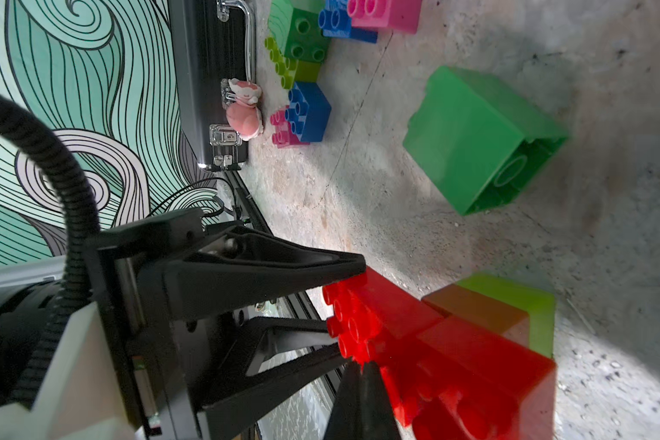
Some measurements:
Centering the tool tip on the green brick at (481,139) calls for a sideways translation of 1.5 in right.
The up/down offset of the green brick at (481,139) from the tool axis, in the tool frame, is 2.6 in up.
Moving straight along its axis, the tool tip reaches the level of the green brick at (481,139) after 1.0 in.
